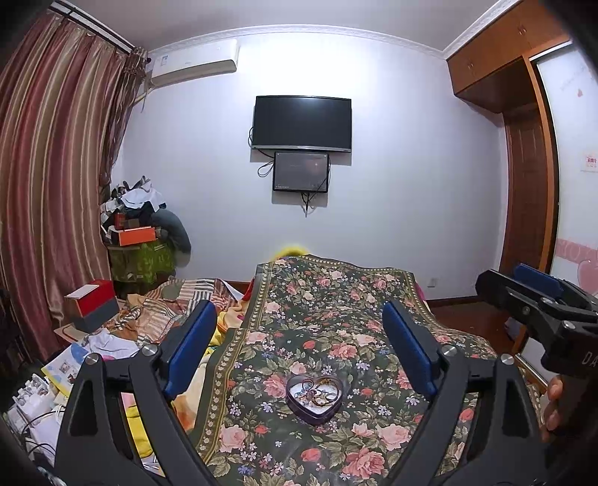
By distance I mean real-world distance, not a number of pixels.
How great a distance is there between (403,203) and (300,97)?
115.5 centimetres

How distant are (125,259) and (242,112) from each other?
1.436 m

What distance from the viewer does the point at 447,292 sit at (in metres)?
1.844

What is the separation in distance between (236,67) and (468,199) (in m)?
2.350

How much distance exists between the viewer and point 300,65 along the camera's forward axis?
4.879ft

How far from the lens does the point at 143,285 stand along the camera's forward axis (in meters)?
1.363

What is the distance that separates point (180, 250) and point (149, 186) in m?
0.588

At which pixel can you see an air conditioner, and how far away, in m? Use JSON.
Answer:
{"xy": [194, 64], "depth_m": 1.352}

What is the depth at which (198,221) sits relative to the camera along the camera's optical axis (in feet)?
5.677

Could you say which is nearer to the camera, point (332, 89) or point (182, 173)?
point (332, 89)

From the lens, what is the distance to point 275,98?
149.3cm

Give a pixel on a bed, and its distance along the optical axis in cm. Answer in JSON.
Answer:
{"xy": [336, 318], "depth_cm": 66.7}

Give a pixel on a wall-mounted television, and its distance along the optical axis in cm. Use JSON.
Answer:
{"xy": [302, 123], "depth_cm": 153.2}

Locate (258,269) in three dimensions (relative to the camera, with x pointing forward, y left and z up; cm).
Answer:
(91.8, 16.8, -11.4)

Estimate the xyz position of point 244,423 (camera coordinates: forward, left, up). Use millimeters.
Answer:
(277, 89, -296)

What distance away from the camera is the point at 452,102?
1494 millimetres

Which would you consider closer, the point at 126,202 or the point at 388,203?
the point at 126,202

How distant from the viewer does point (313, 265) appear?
104.6cm

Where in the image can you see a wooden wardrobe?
(523, 112)

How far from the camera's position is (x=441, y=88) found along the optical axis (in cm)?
147.3

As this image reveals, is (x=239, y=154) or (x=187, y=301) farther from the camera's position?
(x=239, y=154)
